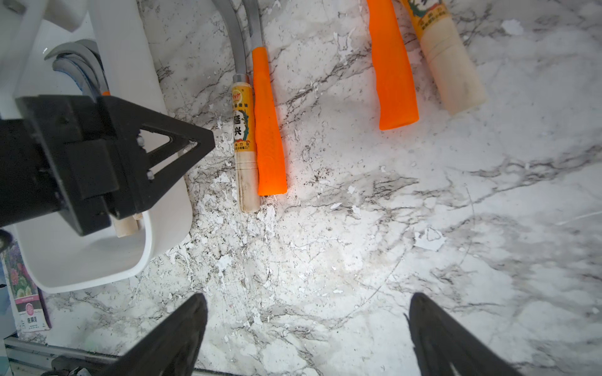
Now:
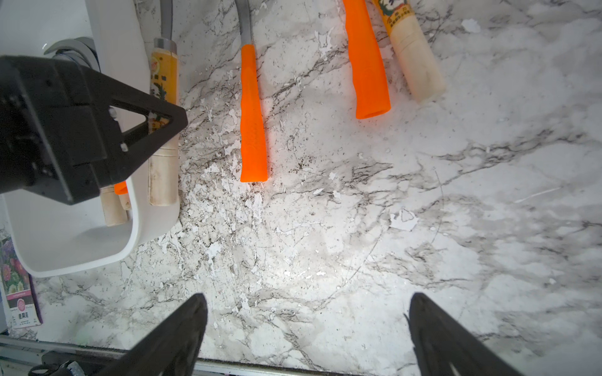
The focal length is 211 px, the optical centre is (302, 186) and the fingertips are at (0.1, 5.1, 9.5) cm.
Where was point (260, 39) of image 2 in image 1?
[273, 40]
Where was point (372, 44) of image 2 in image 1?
[399, 48]
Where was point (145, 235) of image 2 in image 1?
[158, 250]
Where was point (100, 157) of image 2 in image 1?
[112, 188]
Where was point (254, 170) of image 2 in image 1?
[271, 182]
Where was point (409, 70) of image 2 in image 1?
[442, 79]
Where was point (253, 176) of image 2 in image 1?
[270, 188]
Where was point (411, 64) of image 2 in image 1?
[445, 72]
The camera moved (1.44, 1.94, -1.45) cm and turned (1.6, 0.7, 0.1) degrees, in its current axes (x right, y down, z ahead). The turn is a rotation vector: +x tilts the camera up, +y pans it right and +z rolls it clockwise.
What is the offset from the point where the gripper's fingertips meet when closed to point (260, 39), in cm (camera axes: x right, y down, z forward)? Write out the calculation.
In image 1: (273, 40)
Lens distortion: small
Without the rotation = (273, 40) rotated by (-1.6, -0.7, -0.1) degrees = (271, 48)
Disparity in x = 271 - 260 = 11 px
Pixels from centre = 271 - 302 = -31 px
Depth = (focal length * move right - pixels from centre * move ahead) / disparity = (211 * 1.44 - (-31) * (-1.45)) / 11 = (303.84 - 44.95) / 11 = 258.89 / 11 = 23.5 cm
Right of the camera: about -4.7 cm
Down from the camera: about -15.4 cm
Offset = (right, down, depth) - fingertips = (-4.7, -15.4, 23.5) - (0.1, 5.1, 9.5) = (-4.8, -20.5, 14.0) cm
Between the fingers? no
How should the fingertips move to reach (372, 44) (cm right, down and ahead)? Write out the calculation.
In image 1: (399, 48)
Lens distortion: small
Without the rotation = (399, 48) rotated by (-1.6, -0.7, -0.1) degrees = (394, 57)
Disparity in x = 394 - 372 = 22 px
Pixels from centre = 394 - 302 = 92 px
Depth = (focal length * move right - pixels from centre * move ahead) / disparity = (211 * 1.44 - 92 * (-1.45)) / 22 = (303.84 - (-133.4)) / 22 = 437.24 / 22 = 19.9 cm
Right of the camera: about 6.6 cm
Down from the camera: about -12.5 cm
Offset = (right, down, depth) - fingertips = (6.6, -12.5, 19.9) - (0.1, 5.1, 9.5) = (6.5, -17.6, 10.4) cm
Between the fingers? no
